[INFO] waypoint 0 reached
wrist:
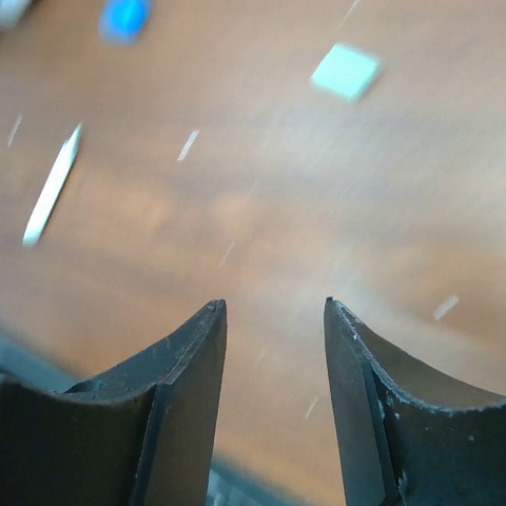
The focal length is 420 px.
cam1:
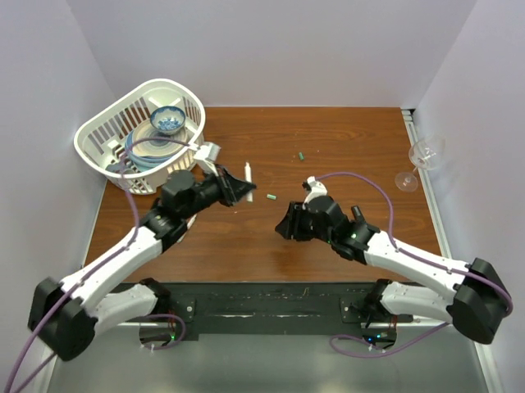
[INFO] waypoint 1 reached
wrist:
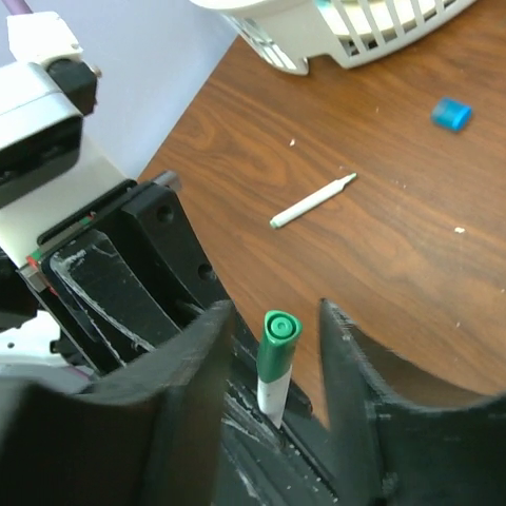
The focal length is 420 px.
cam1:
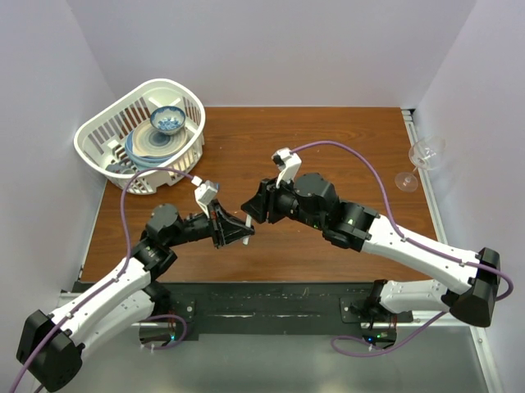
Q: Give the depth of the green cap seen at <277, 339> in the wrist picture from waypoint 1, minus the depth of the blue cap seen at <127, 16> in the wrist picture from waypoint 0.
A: -18.7 centimeters
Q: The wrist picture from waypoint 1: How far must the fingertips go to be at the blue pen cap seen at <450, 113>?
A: 34.7 centimeters
